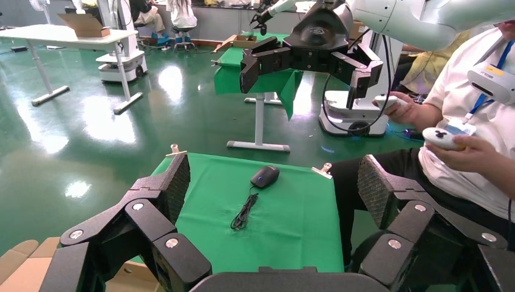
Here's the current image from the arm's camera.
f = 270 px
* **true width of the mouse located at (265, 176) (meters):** 0.062
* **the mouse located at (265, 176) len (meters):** 0.097
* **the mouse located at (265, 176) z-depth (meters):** 0.840
